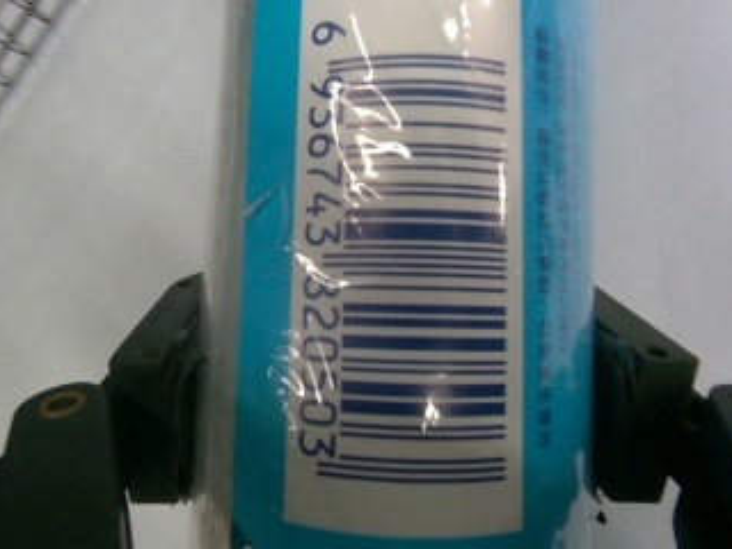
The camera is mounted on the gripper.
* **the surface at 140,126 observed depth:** 15.2 cm.
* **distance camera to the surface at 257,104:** 6.1 cm.
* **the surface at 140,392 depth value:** 6.5 cm.
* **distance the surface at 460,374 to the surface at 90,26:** 17.1 cm.
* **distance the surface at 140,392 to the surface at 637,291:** 11.0 cm.
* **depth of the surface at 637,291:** 12.1 cm.
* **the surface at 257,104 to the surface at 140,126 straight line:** 11.1 cm.
